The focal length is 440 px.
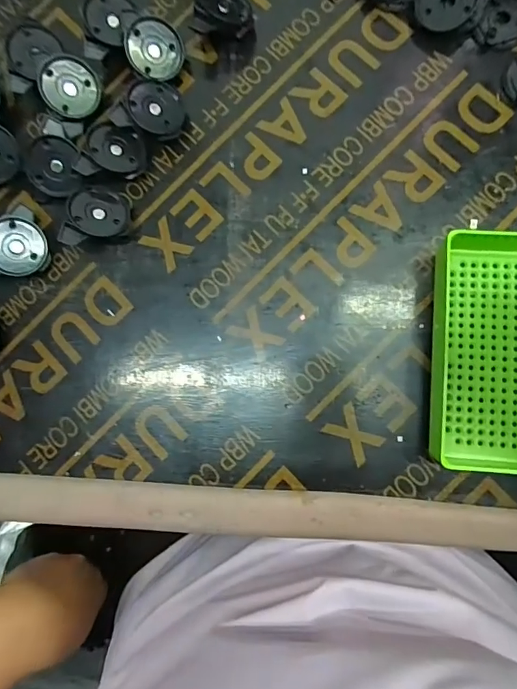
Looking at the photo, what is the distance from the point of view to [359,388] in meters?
0.312

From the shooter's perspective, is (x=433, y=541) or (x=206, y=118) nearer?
(x=433, y=541)

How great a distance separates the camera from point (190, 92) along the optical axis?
1.146ft

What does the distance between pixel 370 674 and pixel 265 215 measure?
0.282m

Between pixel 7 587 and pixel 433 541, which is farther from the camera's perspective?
pixel 7 587

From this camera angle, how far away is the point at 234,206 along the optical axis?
33.5 centimetres

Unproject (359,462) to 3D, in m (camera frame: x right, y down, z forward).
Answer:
(0.070, 0.081, 0.307)

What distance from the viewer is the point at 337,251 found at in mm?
323

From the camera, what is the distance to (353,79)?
0.335 metres

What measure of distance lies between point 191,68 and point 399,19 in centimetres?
16.4

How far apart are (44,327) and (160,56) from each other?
0.225 meters

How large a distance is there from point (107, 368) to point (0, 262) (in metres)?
0.110

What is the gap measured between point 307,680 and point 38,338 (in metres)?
0.283

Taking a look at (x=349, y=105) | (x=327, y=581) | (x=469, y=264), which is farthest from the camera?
(x=349, y=105)

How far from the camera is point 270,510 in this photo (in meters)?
0.300

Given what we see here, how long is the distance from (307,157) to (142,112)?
0.125 m

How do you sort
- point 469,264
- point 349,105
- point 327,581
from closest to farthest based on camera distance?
point 327,581 → point 469,264 → point 349,105

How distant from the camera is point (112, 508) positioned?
1.020 feet

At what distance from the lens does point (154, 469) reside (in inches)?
12.64

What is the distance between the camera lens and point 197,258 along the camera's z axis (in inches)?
13.20

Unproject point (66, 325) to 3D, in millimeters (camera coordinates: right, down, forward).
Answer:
(-147, -15, 341)

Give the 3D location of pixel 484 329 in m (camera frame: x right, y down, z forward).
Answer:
(0.152, -0.010, 0.297)
